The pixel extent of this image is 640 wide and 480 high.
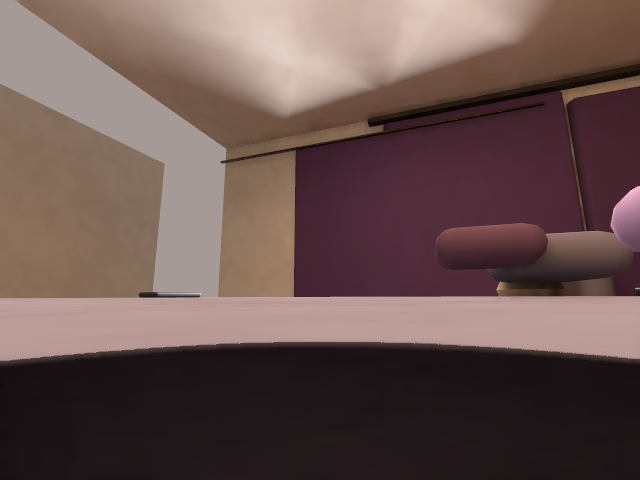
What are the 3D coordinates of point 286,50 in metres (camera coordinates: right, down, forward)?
(-0.259, -1.462, 2.374)

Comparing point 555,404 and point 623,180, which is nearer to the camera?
point 555,404

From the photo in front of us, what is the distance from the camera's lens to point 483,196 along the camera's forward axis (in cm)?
273.3

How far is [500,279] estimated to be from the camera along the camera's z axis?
1.327 m

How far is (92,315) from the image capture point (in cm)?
4.6

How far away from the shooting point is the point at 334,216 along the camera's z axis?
3198 millimetres

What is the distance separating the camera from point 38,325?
3.0 cm

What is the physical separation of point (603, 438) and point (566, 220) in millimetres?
2899

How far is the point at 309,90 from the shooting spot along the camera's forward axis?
2.836 m

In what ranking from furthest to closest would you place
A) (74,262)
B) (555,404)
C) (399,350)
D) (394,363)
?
(74,262) > (399,350) > (394,363) > (555,404)

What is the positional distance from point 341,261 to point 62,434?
288.6 centimetres

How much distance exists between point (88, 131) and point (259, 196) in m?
2.065

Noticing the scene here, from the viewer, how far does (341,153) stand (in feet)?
10.801

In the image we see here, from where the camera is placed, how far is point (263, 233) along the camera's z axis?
354.5 centimetres

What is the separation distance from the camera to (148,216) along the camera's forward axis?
13.753 ft

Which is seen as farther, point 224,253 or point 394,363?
point 224,253

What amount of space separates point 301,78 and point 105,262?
302.7 centimetres

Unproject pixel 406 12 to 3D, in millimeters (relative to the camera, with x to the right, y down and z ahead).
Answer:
(579, -1523, 2059)

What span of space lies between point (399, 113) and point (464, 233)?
2.465m

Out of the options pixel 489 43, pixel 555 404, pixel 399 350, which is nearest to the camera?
pixel 555 404

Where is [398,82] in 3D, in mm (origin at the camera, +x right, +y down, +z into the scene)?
(697, -1399, 2733)

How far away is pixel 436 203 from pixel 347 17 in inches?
65.62
